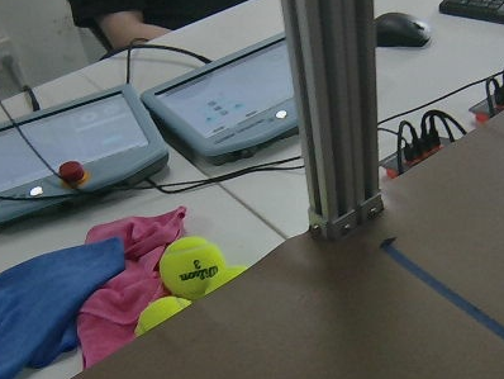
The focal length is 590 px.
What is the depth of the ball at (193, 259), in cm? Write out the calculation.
True size ≈ 6.6 cm
Edges: (168, 291), (209, 241)
Apparent size = sqrt((209 - 168)^2 + (291 - 241)^2) = 65 px
Distance = focal length * true size / apparent size = 590 * 6.6 / 65 = 59.9 cm
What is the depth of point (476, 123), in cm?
80.4
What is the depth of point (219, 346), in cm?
45.8
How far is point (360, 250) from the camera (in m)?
0.518
